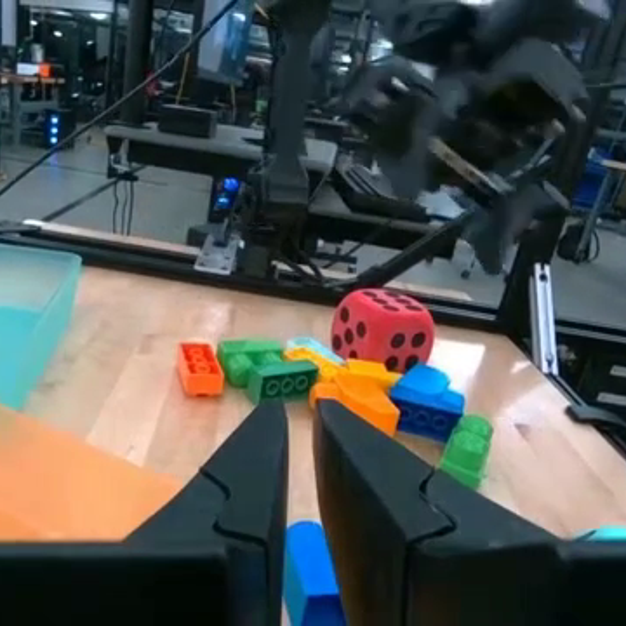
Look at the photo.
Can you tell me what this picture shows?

A robot gripper's dark fingers point toward a wooden table with colourful toy blocks and a large die, with a cluttered workshop or lab behind it.

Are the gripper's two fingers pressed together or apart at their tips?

The two fingertips are slightly apart, with a gap between them.

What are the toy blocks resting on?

The toy blocks are resting on a light wooden tabletop.

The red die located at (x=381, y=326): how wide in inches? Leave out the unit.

4.2

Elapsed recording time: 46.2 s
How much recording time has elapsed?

The elapsed recording time is 46.2 s.

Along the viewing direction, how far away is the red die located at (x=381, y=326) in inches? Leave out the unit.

21.3

